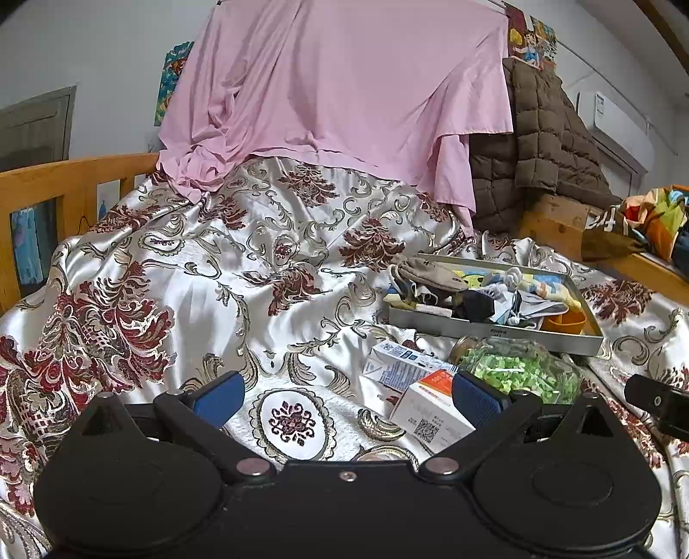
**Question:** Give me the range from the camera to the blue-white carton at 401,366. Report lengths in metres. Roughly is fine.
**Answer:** about 0.34 m

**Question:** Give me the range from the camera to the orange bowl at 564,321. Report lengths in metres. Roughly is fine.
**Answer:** about 0.43 m

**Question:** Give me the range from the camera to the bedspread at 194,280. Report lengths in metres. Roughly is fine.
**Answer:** about 0.31 m

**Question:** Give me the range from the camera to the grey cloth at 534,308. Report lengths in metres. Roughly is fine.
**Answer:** about 0.42 m

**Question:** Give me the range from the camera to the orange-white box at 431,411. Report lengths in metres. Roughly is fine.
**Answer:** about 0.25 m

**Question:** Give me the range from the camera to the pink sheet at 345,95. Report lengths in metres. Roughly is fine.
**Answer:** about 1.02 m

